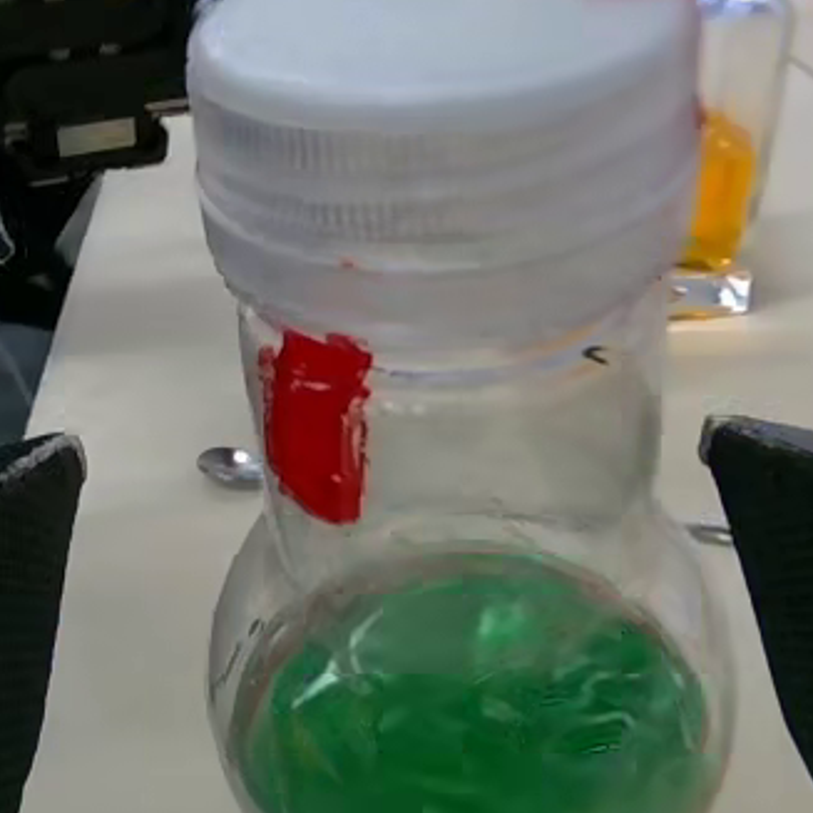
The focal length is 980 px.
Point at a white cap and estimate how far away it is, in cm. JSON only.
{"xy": [443, 128], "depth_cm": 6.0}
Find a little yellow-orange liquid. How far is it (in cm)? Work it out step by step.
Position in the image: (727, 182)
Opposite edges: (710, 272), (734, 122)
Span in the image = √((734 - 710)² + (272 - 122)²) = 152 px
True span ≈ 5.4 cm
Distance from the camera = focal length × true span / span in the image = 980 × 5.4 / 152 = 34.8 cm
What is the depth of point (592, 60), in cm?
6.2
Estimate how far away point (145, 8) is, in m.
0.212
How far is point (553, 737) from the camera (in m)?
0.098
